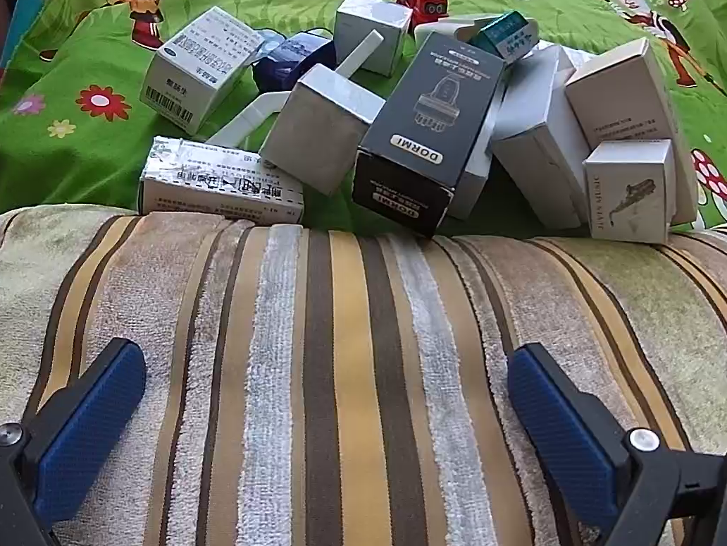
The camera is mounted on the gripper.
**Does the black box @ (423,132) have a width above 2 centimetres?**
yes

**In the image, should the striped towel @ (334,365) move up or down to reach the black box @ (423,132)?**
up

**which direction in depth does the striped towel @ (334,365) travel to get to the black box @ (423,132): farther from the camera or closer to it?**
farther

